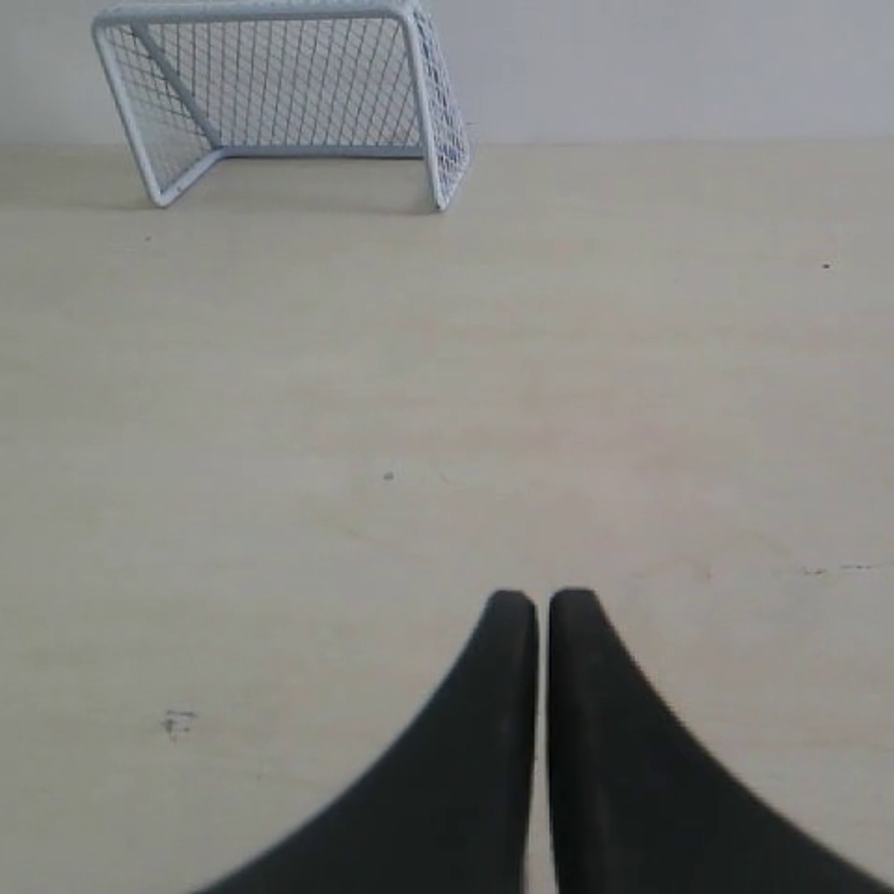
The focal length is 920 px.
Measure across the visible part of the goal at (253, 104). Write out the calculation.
Real span ~ 21.4 cm
Opposite edges: (116, 104), (457, 104)
Span in the image = 457 - 116 = 341 px
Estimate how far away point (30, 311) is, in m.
0.53
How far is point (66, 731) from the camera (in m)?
0.31
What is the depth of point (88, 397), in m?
0.46
